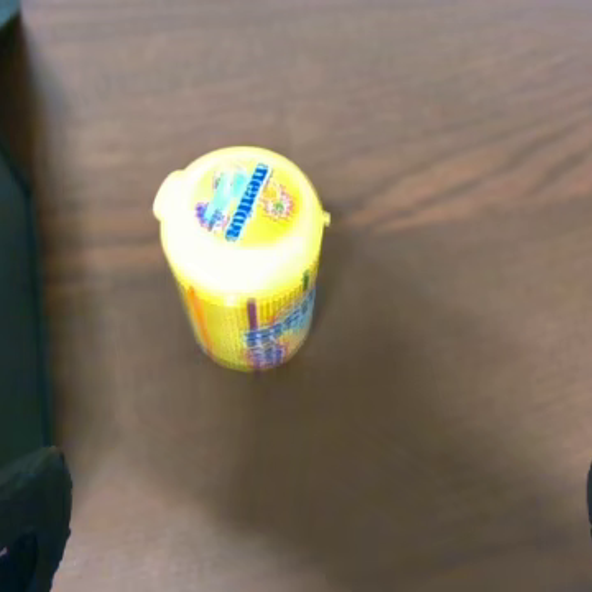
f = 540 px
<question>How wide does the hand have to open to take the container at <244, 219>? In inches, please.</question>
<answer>Roughly 2in.</answer>
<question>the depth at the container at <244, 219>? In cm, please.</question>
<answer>About 18cm from the camera.</answer>
